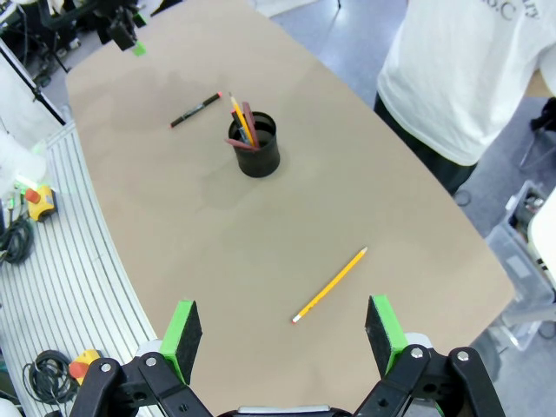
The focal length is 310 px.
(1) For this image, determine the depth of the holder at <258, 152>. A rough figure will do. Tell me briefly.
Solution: Close to 52 centimetres.
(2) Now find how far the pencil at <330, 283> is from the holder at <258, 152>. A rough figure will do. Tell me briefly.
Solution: Approximately 25 centimetres.
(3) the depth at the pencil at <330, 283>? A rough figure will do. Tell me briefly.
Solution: It's roughly 51 centimetres from the lens.
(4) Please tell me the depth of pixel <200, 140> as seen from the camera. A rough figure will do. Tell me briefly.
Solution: Roughly 64 centimetres from the viewpoint.
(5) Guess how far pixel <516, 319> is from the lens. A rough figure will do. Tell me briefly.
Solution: Approximately 102 centimetres.
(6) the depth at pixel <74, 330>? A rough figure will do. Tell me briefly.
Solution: Somewhere near 65 centimetres.
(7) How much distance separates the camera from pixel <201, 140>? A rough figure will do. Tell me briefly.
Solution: I'd say 64 centimetres.
